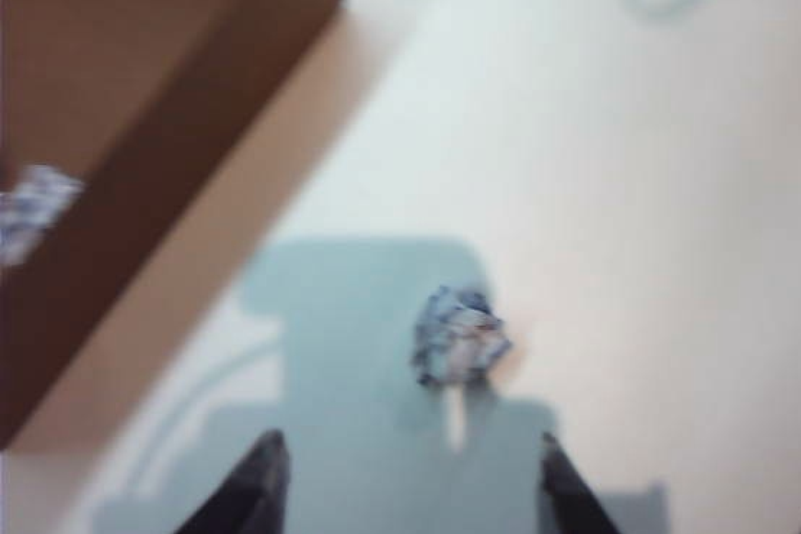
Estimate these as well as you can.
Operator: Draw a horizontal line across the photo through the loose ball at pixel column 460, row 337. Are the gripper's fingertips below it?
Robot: Yes.
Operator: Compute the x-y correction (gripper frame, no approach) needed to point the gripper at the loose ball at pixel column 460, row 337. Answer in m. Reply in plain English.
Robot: The sideways and vertical offset from the gripper's axis to the loose ball at pixel column 460, row 337 is 0.004 m right and 0.064 m down.
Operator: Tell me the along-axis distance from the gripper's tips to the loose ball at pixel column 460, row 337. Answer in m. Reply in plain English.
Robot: Along the tool axis, the loose ball at pixel column 460, row 337 sits beyond the tool tip by 0.099 m.
